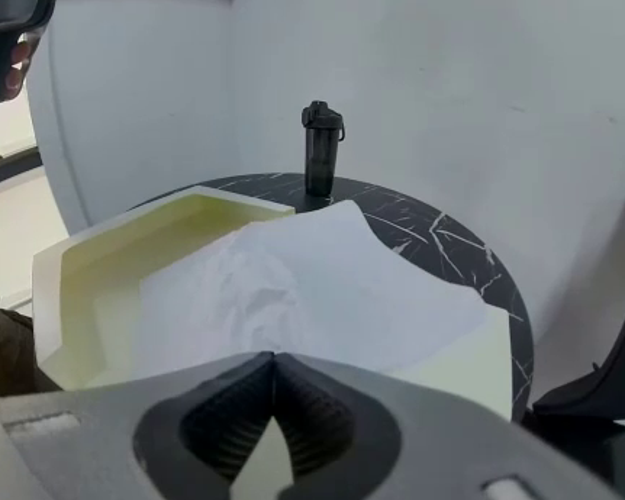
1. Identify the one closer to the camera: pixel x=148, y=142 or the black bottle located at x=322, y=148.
black bottle located at x=322, y=148
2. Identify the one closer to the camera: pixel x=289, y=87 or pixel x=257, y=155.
pixel x=289, y=87
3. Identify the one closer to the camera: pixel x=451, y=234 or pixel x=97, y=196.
pixel x=451, y=234
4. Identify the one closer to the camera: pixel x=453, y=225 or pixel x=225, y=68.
pixel x=453, y=225
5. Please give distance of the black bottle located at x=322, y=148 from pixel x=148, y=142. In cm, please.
96.9
